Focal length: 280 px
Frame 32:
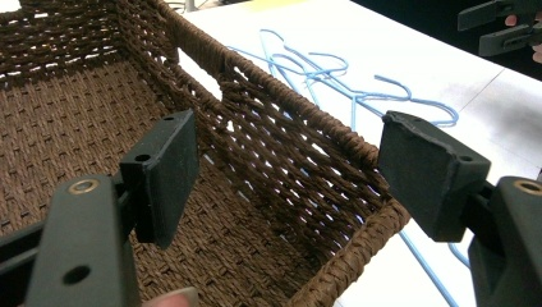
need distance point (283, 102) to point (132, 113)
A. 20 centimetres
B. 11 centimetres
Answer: A
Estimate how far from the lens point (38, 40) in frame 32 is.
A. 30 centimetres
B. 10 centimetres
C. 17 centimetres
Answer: A
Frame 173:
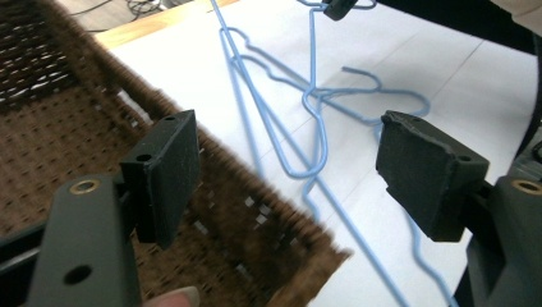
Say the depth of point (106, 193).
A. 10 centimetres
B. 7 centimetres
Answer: B
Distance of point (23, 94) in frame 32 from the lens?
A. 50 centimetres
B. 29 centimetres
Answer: B
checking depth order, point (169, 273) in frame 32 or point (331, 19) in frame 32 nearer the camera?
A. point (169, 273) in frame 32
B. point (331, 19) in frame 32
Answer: A
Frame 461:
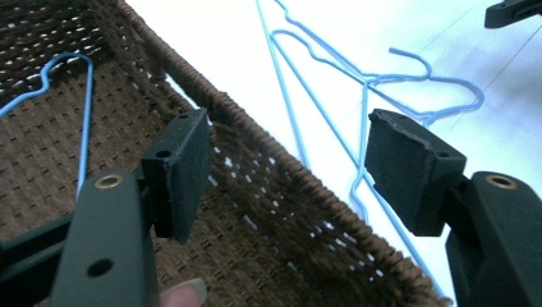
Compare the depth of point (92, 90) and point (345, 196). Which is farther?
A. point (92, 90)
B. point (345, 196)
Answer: A
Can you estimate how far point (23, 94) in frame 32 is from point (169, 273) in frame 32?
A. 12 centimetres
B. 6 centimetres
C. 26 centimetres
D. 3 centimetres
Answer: C
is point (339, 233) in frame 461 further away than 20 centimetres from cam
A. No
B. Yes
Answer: A
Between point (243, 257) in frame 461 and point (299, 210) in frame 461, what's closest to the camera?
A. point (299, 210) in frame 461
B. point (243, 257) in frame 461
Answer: A
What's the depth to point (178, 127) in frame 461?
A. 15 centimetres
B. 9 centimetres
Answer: B
